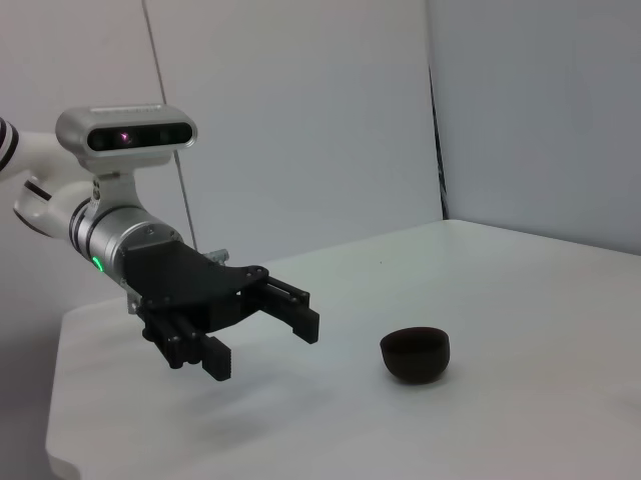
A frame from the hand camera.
Between the table at <60, 400> and the teacup at <415, 354>, which is at greater depth?
Answer:
the table
Could you tell me how far apart the teacup at <415, 354> and the table at <60, 400> really are?
Answer:
30.9 centimetres
Find the true width of the teacup at <415, 354>.
Answer:
4.9 centimetres
